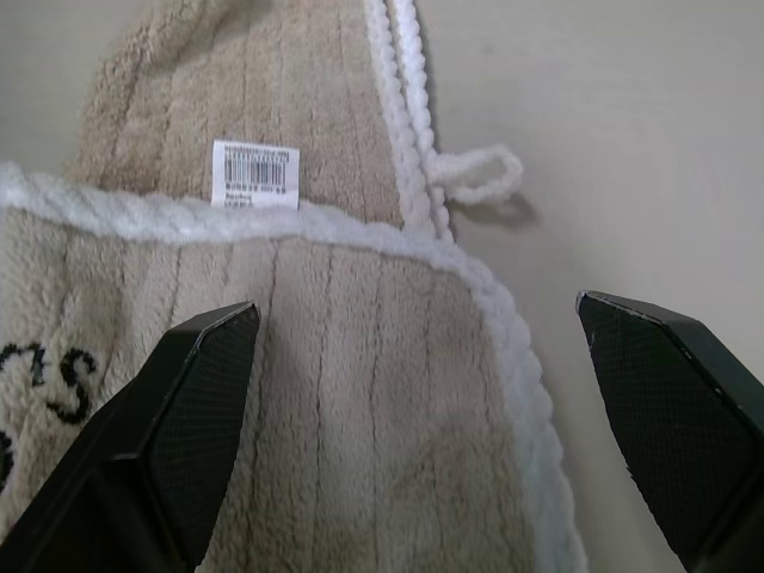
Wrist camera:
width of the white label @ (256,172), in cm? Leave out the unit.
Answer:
2.3
